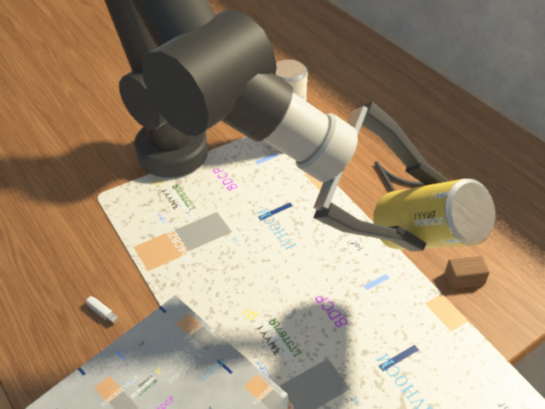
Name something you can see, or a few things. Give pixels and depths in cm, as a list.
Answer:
- block (467, 272): 79.8 cm

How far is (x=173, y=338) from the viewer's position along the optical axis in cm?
68.4

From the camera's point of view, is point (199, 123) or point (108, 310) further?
point (108, 310)

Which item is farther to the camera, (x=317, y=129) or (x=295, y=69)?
(x=295, y=69)

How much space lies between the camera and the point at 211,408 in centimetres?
63.0

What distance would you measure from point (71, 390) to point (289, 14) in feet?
2.86

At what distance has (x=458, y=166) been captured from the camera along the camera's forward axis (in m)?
0.97

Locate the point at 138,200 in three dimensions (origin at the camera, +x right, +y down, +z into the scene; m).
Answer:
(-0.190, -0.005, 0.918)

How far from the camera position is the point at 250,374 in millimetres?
655

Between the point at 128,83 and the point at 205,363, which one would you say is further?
the point at 128,83

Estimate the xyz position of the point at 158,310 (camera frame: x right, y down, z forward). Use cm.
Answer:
(-12.4, 11.6, 70.8)

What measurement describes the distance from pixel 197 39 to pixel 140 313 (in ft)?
1.24

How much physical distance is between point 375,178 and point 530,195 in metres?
0.22

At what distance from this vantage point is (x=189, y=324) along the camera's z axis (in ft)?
2.28

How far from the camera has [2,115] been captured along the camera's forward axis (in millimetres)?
1052

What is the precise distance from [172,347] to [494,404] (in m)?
0.35

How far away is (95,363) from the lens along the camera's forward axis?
663 mm

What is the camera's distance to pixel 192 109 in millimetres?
552
